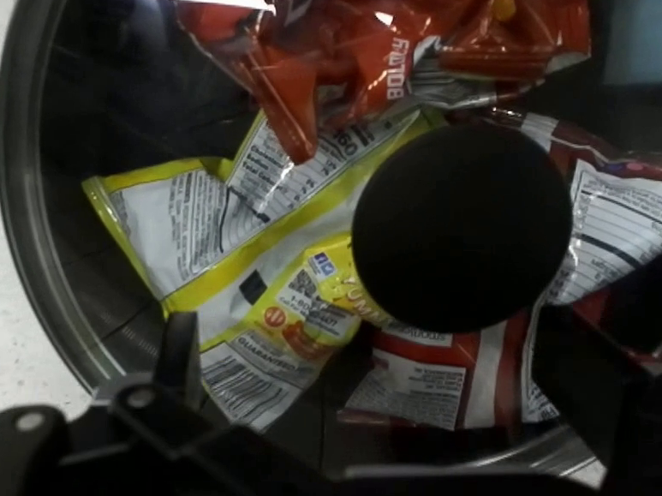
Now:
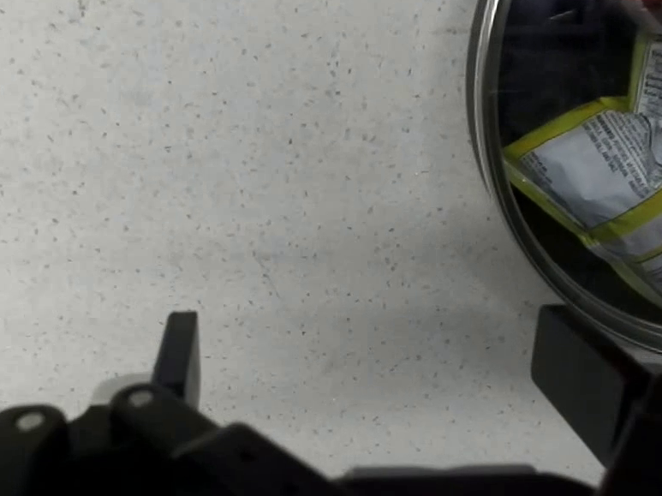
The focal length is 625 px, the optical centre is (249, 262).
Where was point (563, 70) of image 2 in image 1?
[190, 113]
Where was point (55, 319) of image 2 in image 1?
out of view
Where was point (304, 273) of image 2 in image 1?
out of view
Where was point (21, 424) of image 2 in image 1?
on the gripper
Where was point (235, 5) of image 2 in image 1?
out of view
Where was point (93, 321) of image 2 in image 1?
out of view
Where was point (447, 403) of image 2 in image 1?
hidden
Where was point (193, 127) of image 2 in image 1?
out of view
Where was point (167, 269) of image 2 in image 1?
out of view
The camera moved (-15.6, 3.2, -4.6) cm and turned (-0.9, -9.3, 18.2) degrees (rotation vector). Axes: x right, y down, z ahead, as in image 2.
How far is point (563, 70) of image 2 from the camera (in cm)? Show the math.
Match in image 1: (190, 113)
Lens distortion: small
Without the rotation = (190, 113) rotated by (0.9, 9.3, -18.2) degrees = (245, 114)
Parallax in x = 245 - 563 = -318 px
Pixels from centre = 245 - 249 = -4 px
Depth = (focal length * move right - pixels from centre * move ahead) / parallax = (625 * (-15.6) - (-4) * (-4.6)) / (-318) = (-9750 - 18.4) / (-318) = -9768.4 / (-318) = 30.7 cm
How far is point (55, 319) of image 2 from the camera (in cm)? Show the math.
Match in image 1: out of view, so can't triangulate
Depth by eye: about 36.7 cm
